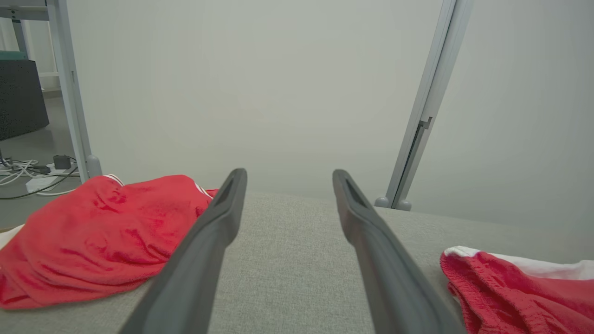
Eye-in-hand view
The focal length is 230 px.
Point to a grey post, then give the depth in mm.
(417, 125), 633 mm
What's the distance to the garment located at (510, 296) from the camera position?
196 mm.
